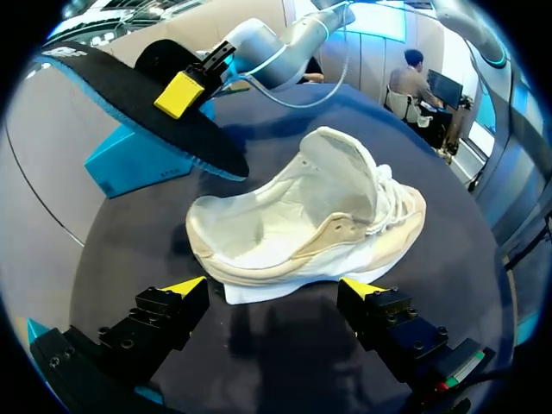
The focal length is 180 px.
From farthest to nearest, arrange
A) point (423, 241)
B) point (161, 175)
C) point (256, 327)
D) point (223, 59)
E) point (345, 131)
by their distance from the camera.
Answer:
point (345, 131)
point (161, 175)
point (423, 241)
point (256, 327)
point (223, 59)

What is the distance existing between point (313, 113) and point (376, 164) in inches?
11.07

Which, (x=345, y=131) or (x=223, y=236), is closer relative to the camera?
(x=223, y=236)

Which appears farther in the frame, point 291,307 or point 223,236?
point 291,307

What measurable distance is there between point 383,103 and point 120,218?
2411 millimetres

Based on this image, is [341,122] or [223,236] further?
[341,122]

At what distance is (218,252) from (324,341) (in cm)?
14.6

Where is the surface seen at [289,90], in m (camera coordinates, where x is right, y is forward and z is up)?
(0.070, 0.697, 0.552)

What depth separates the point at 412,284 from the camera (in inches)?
6.76

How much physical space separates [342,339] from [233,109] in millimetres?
712

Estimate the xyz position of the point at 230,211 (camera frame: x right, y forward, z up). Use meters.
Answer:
(-0.041, 0.168, 0.000)

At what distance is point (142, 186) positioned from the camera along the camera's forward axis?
0.36 meters

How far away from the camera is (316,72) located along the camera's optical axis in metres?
1.37

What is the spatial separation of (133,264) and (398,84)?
2.24m

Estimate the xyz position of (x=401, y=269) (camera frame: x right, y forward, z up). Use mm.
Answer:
(167, 188, -76)

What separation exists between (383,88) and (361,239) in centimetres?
226.2

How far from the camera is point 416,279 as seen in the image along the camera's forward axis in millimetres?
174

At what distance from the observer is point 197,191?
12.76 inches

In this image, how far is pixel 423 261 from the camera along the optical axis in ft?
0.61

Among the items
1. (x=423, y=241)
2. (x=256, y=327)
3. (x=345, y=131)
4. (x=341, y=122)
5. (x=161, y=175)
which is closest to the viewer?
(x=256, y=327)

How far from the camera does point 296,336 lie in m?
0.16

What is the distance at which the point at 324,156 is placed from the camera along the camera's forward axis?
0.14 m

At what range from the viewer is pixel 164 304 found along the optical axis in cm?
6.2
